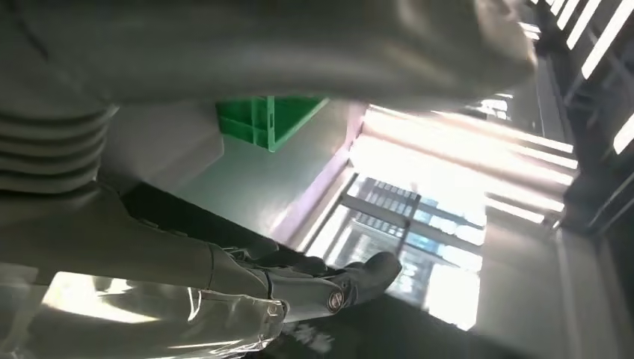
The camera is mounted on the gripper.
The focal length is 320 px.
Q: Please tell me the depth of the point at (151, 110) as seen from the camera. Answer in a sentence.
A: The point at (151, 110) lies at roughly 13.1 inches from the camera.
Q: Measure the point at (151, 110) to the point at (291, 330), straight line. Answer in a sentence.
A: The segment joining the point at (151, 110) and the point at (291, 330) has a length of 10.2 inches.
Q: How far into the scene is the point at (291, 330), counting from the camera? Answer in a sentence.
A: The camera depth at the point at (291, 330) is 9.6 inches.
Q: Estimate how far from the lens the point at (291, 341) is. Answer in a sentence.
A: The camera is separated from the point at (291, 341) by 9.3 inches.
